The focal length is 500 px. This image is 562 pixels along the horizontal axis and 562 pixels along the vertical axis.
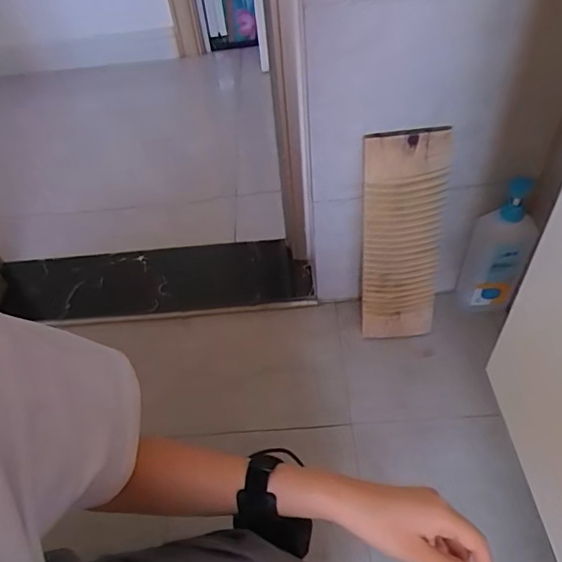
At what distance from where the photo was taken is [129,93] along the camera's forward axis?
153.9 centimetres

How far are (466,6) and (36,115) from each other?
1394mm

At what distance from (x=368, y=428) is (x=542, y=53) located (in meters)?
0.614

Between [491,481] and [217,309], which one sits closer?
[491,481]

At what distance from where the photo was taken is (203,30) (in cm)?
169.9

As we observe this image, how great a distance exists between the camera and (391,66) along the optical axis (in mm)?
658

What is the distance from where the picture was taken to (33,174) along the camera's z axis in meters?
1.522

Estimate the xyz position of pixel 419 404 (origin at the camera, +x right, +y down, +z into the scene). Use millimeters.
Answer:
(238, 213, 859)

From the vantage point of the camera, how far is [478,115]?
2.349 feet

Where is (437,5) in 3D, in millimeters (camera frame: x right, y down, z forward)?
(186, -328, 594)

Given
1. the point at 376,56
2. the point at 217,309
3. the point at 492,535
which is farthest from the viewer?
the point at 217,309

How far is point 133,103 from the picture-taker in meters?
1.546

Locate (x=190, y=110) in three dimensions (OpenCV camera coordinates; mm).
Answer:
(-284, -534, 1565)

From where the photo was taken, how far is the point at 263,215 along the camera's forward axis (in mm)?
1205

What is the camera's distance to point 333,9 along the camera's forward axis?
61.0 cm

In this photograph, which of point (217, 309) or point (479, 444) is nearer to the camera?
point (479, 444)

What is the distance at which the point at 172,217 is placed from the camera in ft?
4.012

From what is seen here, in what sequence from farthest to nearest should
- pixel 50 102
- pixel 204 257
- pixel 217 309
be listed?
pixel 50 102 → pixel 204 257 → pixel 217 309

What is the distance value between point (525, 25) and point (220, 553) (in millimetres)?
689

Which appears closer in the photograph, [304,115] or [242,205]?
[304,115]

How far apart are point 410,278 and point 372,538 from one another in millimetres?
537

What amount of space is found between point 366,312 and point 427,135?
33.8cm

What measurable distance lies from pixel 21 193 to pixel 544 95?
144.0 cm
